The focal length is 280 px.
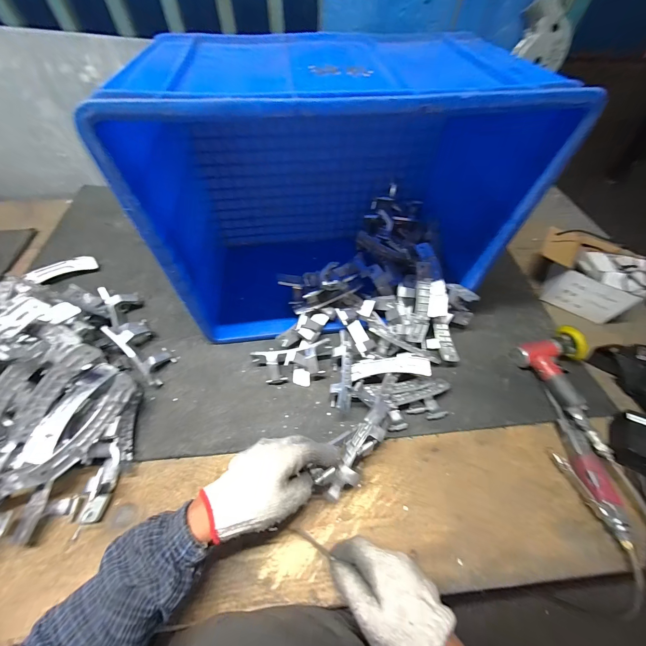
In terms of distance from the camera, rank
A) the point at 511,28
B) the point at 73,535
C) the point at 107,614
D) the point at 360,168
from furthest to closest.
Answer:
the point at 511,28, the point at 360,168, the point at 73,535, the point at 107,614

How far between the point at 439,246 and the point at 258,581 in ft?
2.17

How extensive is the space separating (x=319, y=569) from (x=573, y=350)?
1.928 ft

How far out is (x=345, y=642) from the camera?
29.9 cm

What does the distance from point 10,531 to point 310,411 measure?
43.9 centimetres

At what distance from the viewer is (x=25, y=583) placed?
36.7cm

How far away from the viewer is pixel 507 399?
20.55 inches

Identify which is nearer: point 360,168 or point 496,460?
point 496,460

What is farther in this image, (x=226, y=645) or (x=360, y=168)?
(x=360, y=168)

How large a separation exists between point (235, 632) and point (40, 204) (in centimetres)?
113.1

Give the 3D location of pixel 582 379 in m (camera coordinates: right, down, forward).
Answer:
(0.528, 0.115, 0.563)

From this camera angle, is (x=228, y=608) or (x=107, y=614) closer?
(x=107, y=614)

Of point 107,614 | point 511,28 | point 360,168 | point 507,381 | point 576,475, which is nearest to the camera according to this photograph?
point 107,614

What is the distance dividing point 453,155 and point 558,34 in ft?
1.70

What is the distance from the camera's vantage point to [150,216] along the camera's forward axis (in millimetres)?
336

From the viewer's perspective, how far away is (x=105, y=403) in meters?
0.42

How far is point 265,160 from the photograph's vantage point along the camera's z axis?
0.56 metres

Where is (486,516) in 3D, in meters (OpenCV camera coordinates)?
(0.243, 0.288, 0.412)

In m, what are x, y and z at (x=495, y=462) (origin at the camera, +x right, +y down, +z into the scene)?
(0.287, 0.232, 0.461)

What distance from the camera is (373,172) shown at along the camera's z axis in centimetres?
61.1

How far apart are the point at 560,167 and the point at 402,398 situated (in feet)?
1.27

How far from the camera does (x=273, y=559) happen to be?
1.245 feet

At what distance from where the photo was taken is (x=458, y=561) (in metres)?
0.38
